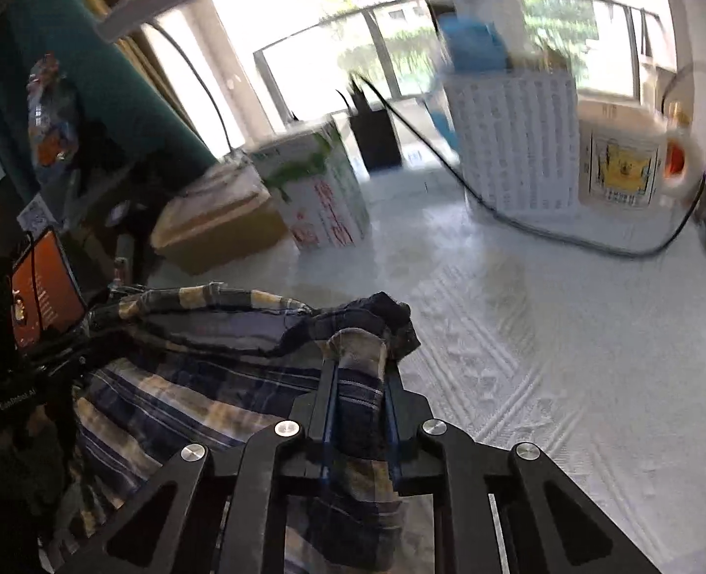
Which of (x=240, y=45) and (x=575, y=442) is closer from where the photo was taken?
(x=575, y=442)

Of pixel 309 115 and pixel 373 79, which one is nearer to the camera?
pixel 373 79

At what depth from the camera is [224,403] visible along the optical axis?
0.131 m

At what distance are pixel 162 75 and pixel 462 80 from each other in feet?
1.418

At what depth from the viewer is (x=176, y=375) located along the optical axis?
0.143m

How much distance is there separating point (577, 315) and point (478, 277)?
0.070 meters

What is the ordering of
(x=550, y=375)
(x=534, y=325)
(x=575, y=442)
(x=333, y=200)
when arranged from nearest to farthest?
(x=575, y=442), (x=550, y=375), (x=534, y=325), (x=333, y=200)

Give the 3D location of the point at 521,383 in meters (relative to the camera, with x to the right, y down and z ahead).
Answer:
(0.083, 0.047, 0.129)

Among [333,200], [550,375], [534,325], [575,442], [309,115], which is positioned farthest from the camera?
[309,115]

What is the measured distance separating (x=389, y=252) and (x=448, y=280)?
0.187 ft

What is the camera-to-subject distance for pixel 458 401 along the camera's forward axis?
13.6 centimetres

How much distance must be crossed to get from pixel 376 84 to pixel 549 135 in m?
1.732

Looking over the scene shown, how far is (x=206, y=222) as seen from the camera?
277 mm

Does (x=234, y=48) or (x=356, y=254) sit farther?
(x=234, y=48)

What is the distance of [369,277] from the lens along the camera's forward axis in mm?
222

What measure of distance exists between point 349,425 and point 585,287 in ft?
0.527

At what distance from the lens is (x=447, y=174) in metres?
0.262

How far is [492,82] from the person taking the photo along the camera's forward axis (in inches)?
5.57

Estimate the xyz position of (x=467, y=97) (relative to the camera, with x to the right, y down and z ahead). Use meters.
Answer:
(0.072, -0.121, 0.157)

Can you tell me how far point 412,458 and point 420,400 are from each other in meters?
0.023

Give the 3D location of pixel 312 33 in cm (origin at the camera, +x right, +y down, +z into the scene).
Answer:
(-24.2, -147.0, 129.8)

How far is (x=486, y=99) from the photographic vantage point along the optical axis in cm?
15.2

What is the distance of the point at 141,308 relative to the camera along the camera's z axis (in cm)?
14.7
